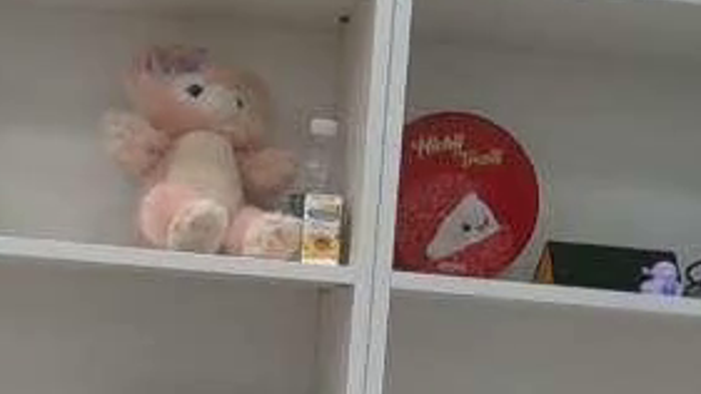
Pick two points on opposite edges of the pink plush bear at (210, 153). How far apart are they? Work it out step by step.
Physical span ≈ 20.8 cm
Opposite edges: (111, 153), (288, 153)
Span in pixels = 288 − 111 = 177 px
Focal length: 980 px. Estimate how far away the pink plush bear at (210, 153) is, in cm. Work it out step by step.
Depth = focal length × physical span ÷ span in pixels = 980 × 20.8 ÷ 177 = 115.2 cm
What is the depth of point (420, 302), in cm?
123.8
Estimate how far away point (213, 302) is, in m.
1.22
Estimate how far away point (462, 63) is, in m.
1.25
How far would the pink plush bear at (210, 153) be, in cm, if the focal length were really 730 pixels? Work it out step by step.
Depth = focal length × physical span ÷ span in pixels = 730 × 20.8 ÷ 177 = 85.8 cm
